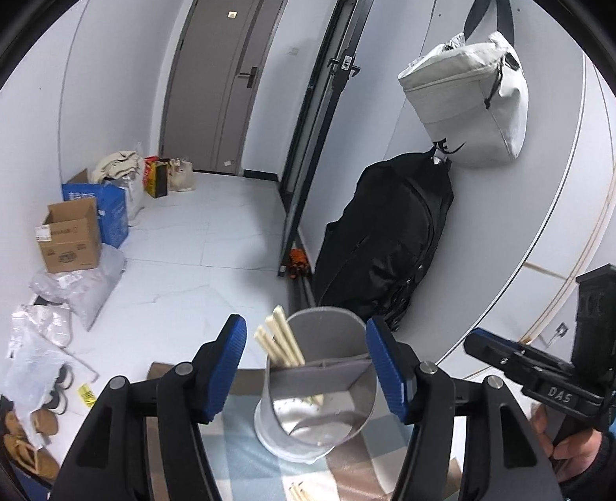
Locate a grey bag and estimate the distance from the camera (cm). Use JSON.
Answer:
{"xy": [471, 110], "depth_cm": 25.6}

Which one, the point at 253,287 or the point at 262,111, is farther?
the point at 262,111

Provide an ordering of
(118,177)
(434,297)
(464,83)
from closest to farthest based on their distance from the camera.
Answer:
(464,83) < (434,297) < (118,177)

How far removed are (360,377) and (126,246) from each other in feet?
4.161

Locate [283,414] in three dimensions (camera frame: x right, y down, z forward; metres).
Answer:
(-0.031, 0.208, 0.257)

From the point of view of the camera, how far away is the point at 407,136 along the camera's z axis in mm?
596

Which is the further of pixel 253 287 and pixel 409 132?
pixel 253 287

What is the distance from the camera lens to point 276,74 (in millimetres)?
1763

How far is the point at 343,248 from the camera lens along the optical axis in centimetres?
56.4

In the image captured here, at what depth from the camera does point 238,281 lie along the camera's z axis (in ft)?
3.517

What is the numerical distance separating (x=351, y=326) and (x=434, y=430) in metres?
0.183

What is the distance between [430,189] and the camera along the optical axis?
0.410 m

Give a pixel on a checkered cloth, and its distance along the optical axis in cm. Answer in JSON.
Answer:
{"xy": [246, 446], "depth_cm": 22.0}

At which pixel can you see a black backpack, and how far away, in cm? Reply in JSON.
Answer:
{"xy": [388, 244], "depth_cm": 43.7}

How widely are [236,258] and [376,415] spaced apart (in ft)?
3.451

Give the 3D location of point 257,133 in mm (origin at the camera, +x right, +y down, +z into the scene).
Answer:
(-472, -1105, 2074)

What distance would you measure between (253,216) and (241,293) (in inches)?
29.77

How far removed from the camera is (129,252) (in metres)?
0.980

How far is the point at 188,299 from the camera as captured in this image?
0.895 metres

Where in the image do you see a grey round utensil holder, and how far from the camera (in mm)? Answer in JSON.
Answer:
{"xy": [317, 426], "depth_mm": 189}

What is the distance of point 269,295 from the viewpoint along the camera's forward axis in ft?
3.450
